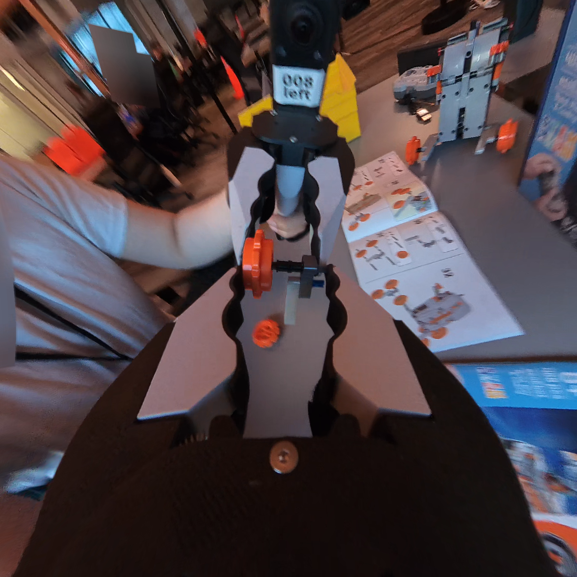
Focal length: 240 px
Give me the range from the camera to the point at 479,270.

It's roughly 0.26 metres from the lens.

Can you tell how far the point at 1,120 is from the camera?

Approximately 3.79 metres.

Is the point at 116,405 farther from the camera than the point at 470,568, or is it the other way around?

The point at 116,405 is further.

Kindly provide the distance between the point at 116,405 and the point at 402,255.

Close to 0.32 metres.

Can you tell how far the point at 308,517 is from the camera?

It's roughly 0.04 metres from the lens.

